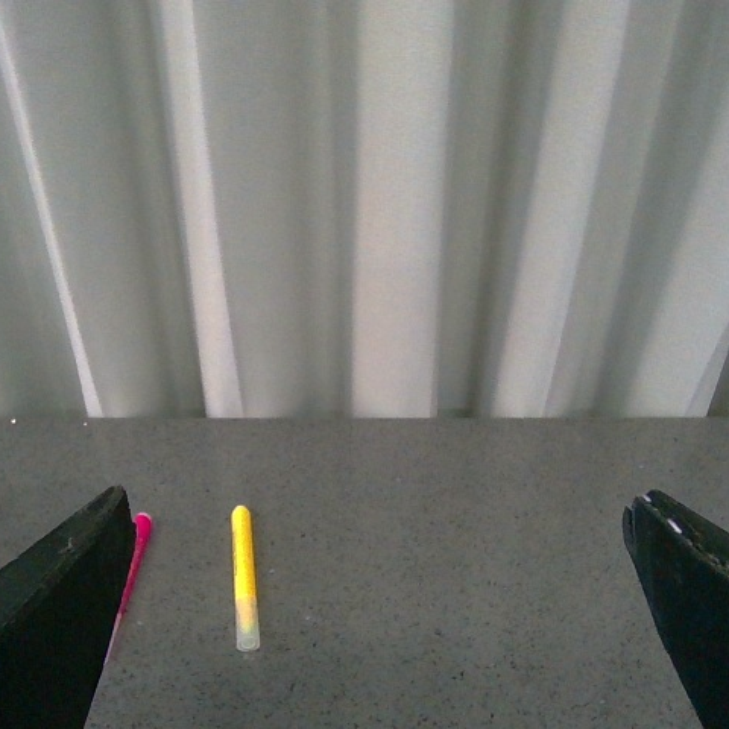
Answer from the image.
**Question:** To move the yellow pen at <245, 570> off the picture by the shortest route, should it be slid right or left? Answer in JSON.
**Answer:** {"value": "left"}

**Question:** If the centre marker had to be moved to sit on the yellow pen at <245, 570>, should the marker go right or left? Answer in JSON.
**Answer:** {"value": "left"}

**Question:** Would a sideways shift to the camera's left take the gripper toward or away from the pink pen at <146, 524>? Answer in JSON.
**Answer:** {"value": "toward"}

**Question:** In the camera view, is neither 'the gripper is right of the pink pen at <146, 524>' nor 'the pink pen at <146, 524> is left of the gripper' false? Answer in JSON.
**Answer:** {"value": "yes"}

